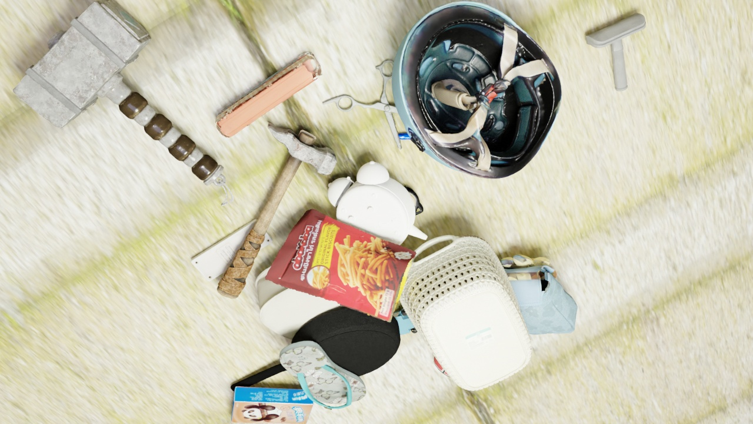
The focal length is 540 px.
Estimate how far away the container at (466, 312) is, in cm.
89.8
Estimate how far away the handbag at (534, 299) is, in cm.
102.0
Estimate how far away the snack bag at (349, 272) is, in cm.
85.5
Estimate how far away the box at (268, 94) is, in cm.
82.2
